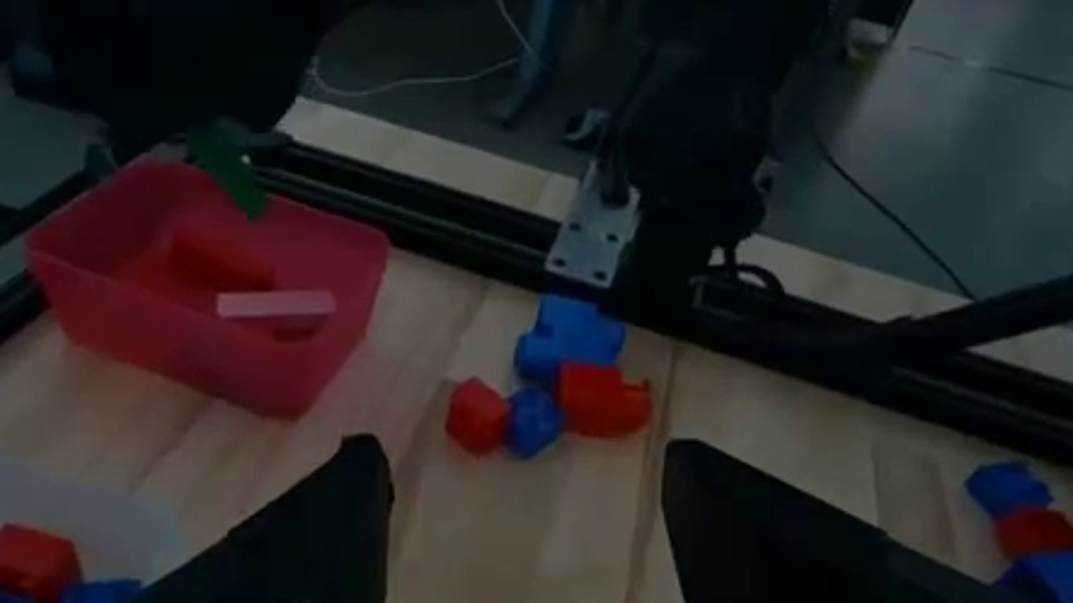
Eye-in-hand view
In pixel coordinates with the origin at the top-left and y increasing downward, which has the smaller y value: the red cube @ (32,567) or the red block @ (478,408)?
The red block.

After turning the image a quarter turn counterclockwise, would the red cube @ (32,567) sit below or above the red block @ (478,408)?
Below.

Which of the red cube @ (32,567) or the red block @ (478,408) does not have the other one to its left, from the camera's view?
The red cube.

